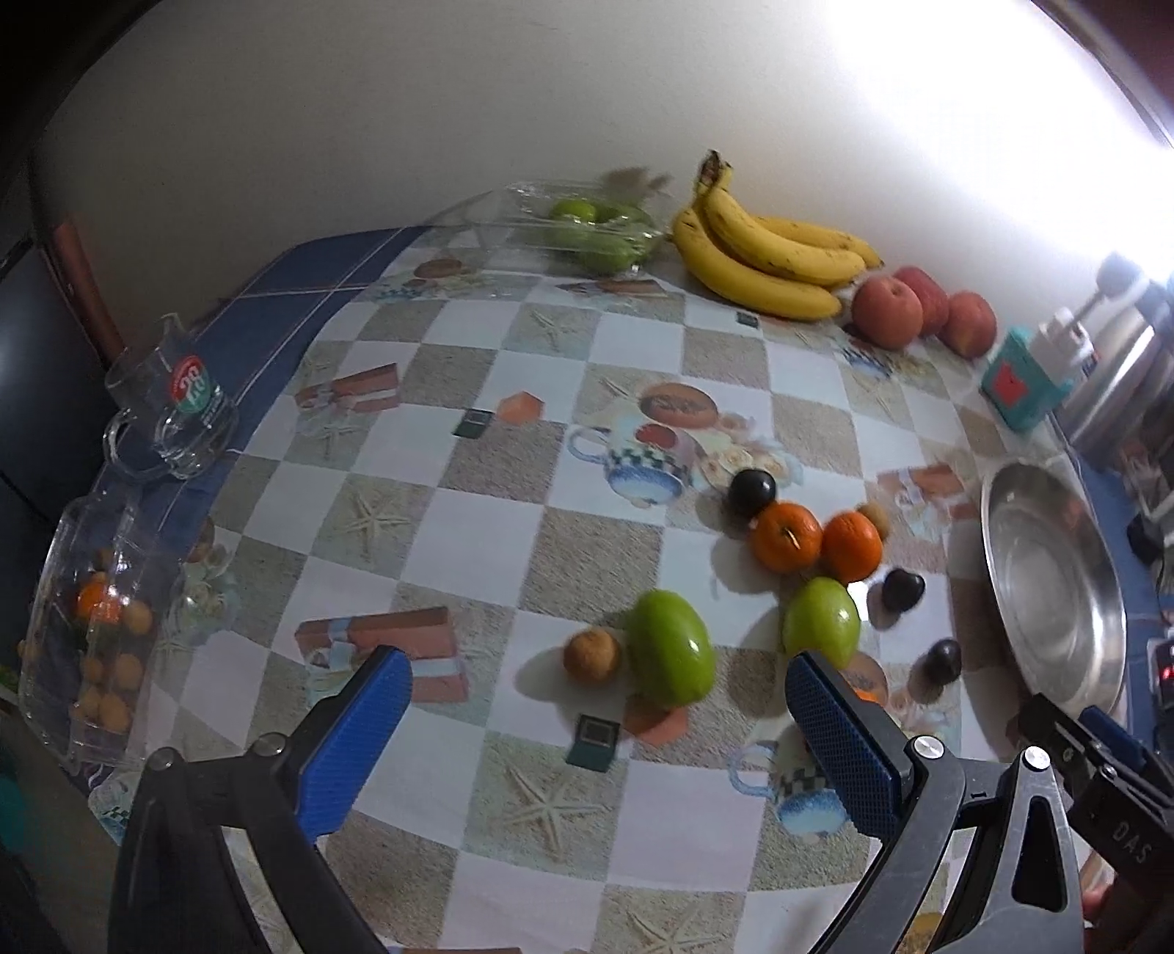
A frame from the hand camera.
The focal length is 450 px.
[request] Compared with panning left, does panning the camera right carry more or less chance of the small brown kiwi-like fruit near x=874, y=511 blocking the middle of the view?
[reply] more
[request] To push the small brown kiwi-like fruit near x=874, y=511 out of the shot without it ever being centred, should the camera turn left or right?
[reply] left
